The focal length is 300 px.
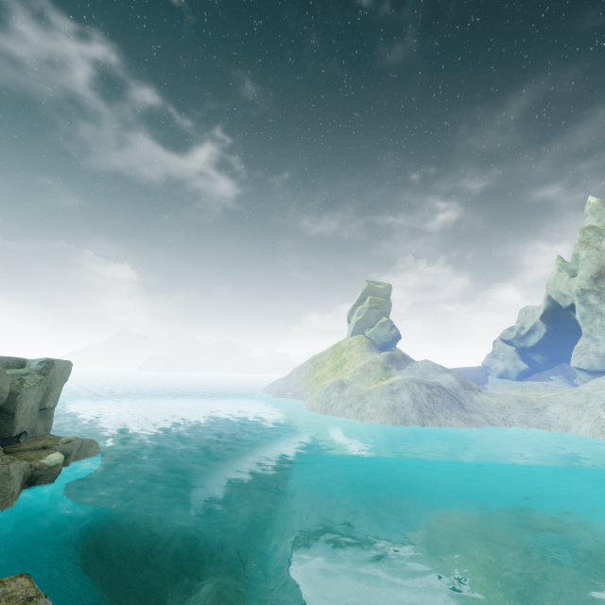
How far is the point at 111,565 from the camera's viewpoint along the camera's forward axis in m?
17.0

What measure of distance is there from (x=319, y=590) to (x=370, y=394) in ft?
63.0

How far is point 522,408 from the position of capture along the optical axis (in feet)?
109

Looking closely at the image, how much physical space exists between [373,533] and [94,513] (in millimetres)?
17281

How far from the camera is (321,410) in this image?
122 feet

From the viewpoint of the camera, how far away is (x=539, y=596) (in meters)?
15.2

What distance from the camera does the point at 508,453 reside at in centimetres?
2555

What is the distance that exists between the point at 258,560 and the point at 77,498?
2327 centimetres

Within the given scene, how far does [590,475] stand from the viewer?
24688 mm

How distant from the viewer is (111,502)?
29969mm

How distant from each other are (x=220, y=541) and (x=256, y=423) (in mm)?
27443

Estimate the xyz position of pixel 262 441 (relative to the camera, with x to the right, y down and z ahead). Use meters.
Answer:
(-5.14, 17.85, 38.72)

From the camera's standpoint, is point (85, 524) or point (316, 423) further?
point (316, 423)

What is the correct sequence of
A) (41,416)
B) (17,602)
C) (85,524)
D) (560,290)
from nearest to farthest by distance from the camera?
(17,602) < (85,524) < (41,416) < (560,290)

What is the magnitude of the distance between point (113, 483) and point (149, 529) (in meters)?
21.3

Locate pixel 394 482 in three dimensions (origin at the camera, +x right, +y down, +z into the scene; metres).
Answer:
(7.39, 14.45, 24.27)

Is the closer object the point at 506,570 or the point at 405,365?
the point at 506,570

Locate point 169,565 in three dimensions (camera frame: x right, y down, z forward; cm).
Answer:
(-829, 1643, 1888)

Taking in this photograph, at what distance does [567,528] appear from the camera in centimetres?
1939

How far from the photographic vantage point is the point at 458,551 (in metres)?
18.9

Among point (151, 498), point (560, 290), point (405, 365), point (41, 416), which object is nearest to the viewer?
point (41, 416)

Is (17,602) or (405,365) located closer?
(17,602)

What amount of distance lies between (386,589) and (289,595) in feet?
18.4
